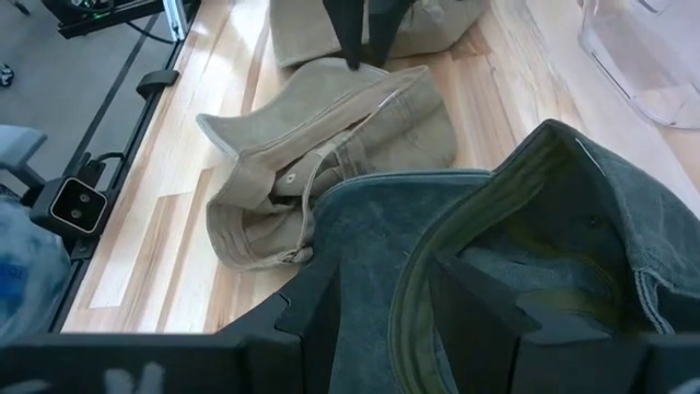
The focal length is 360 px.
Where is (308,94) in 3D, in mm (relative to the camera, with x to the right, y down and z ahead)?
(-44, -108, 365)

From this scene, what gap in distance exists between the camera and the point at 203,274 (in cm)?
29.7

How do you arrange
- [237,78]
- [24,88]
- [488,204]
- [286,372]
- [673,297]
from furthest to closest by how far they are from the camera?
[24,88], [237,78], [488,204], [673,297], [286,372]

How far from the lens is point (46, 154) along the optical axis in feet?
6.768

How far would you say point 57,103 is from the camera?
237.6 cm

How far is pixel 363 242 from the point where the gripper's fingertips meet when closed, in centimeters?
14.0

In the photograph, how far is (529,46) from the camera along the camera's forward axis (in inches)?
13.52

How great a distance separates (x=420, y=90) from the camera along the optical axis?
26.8 cm

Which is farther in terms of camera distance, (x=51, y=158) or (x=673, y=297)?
(x=51, y=158)

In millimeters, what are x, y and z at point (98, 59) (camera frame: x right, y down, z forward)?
(-1859, -1029, 2581)

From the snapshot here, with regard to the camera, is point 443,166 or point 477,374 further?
point 443,166

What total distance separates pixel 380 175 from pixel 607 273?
0.137 m

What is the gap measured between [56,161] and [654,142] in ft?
8.499

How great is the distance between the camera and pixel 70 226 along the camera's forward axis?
0.323m

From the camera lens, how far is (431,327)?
228 mm

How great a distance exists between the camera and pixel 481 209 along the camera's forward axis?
0.224 m

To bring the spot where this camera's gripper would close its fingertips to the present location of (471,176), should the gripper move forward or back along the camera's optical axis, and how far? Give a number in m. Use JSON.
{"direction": "forward", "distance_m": 0.105}

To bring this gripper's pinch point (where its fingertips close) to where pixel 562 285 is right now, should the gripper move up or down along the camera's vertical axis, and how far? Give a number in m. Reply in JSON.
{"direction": "down", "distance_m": 0.027}

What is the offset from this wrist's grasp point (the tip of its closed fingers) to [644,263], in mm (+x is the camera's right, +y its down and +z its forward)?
(109, 7, 34)

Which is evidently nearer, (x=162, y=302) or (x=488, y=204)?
(x=488, y=204)

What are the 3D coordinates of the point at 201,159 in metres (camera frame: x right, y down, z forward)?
(-0.160, -0.043, 0.377)

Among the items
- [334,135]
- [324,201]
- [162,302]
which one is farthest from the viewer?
[334,135]

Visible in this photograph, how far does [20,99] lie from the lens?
2.548m

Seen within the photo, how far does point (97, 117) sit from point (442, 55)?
8.010 ft

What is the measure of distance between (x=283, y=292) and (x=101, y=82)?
2.965m

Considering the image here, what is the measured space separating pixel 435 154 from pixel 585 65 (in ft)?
0.541

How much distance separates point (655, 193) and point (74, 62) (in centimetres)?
348.9
